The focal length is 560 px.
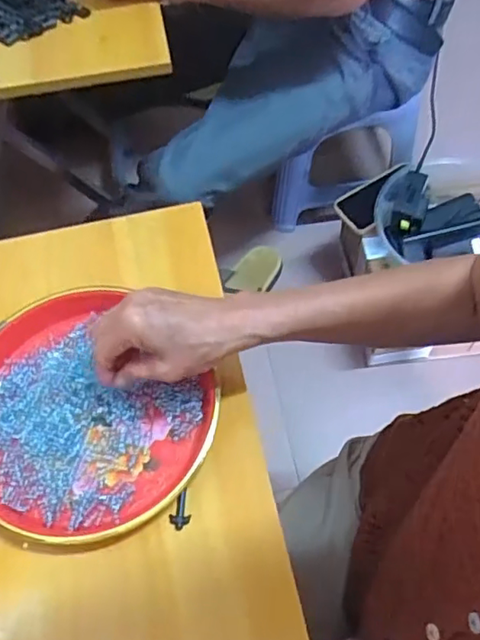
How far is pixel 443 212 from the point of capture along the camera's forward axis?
3.049 feet

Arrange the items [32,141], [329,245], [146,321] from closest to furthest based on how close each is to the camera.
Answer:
[146,321] < [32,141] < [329,245]

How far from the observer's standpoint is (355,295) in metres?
0.425

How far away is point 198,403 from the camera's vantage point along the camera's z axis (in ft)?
1.556

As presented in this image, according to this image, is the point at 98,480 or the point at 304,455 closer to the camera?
the point at 98,480

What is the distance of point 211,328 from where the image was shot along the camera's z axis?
0.402m

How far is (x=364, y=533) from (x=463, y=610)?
14.5 cm

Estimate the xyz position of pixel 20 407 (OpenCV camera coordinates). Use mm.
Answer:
(-189, 76, 479)

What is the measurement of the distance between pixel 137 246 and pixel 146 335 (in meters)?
0.200

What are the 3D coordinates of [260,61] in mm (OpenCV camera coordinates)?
(33, -410, 917)

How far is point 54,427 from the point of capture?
469 mm

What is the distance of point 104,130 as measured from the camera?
4.494 feet

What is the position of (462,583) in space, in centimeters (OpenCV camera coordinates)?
(13.4, 15.8, 32.5)

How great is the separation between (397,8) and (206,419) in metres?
0.688

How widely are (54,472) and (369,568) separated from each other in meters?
0.279

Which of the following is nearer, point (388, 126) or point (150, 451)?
point (150, 451)

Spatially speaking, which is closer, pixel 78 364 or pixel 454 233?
pixel 78 364

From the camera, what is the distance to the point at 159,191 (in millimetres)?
872

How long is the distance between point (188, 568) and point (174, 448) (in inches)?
3.78

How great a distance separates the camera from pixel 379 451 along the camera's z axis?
514 mm

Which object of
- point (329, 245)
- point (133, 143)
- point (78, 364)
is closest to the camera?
point (78, 364)

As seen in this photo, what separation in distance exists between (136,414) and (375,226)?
0.630 metres

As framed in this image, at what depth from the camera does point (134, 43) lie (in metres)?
0.731
